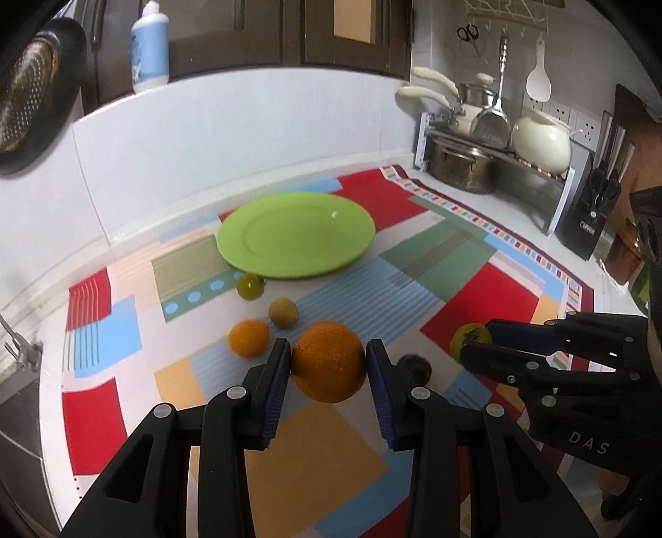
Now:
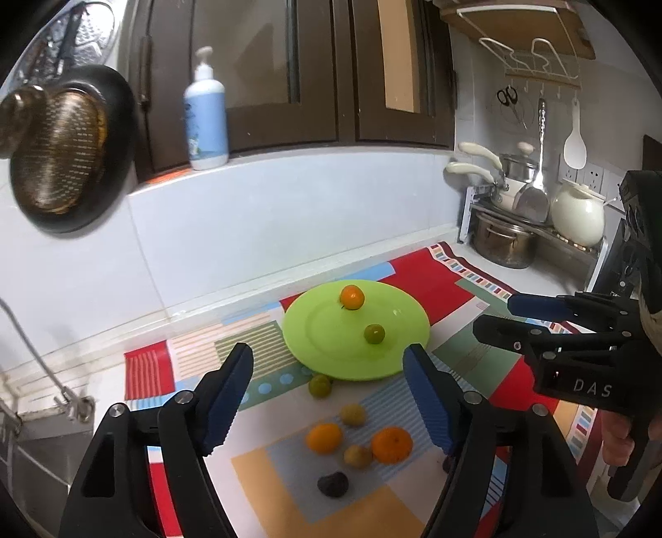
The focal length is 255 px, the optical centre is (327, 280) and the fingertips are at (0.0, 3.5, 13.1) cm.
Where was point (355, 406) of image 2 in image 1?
[284, 300]
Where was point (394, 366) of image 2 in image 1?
[332, 263]
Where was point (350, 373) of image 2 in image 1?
[284, 272]
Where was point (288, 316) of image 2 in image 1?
[224, 227]
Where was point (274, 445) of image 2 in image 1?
[198, 354]
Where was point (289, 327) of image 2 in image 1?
[224, 237]
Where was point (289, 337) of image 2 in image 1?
[224, 245]
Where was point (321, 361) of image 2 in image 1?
[253, 262]
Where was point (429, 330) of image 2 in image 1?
[375, 234]
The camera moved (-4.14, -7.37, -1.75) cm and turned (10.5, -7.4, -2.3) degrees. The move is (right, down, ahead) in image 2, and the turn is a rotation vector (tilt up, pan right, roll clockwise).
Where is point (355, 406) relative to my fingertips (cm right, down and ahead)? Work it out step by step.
Same point in image 1: (284, 300)
Lens distortion: too large to triangulate
Estimated depth ≈ 24.8 cm
Right of the camera ≈ 2.9 cm
Down from the camera ≈ 13.5 cm
From the fingertips = (right, down, depth) − fingertips = (2.9, 13.5, 24.8) − (0.0, 3.5, 13.1) = (2.9, 10.0, 11.7) cm
Between the fingers? no
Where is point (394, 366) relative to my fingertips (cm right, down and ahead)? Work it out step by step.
Same point in image 1: (332, 263)
Lens distortion: too large to triangulate
Estimated depth ≈ 30.0 cm
Right of the camera ≈ 8.4 cm
Down from the camera ≈ 10.7 cm
From the fingertips = (right, down, depth) − fingertips = (8.4, 10.7, 30.0) − (0.0, 3.5, 13.1) = (8.4, 7.2, 16.9) cm
Between the fingers? no
